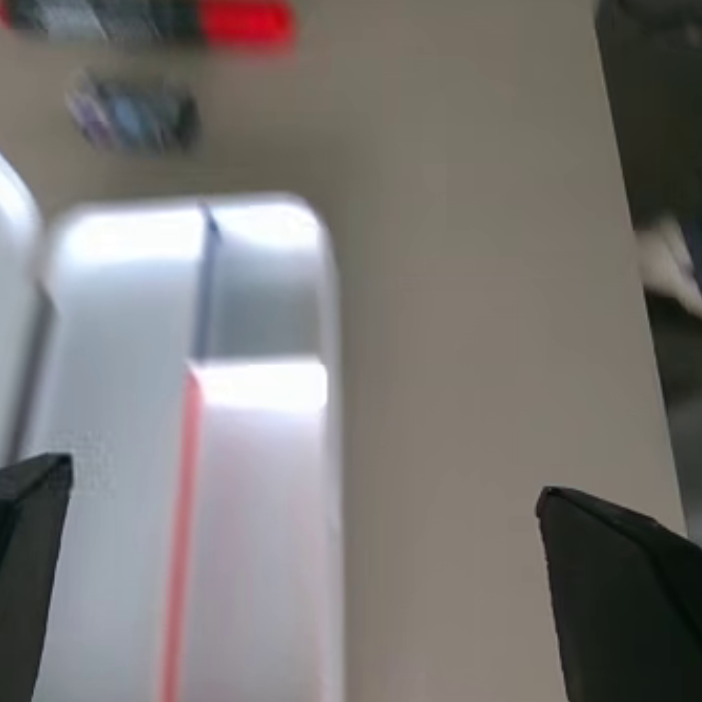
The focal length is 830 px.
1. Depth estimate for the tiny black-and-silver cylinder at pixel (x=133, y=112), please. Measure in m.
0.290 m
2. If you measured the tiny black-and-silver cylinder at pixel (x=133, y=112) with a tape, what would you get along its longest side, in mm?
48 mm
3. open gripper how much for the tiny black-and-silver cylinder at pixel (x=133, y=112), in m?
0.024 m
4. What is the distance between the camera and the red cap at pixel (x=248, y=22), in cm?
31.2 cm
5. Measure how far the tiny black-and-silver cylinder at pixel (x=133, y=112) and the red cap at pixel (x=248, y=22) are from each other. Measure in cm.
6.3 cm
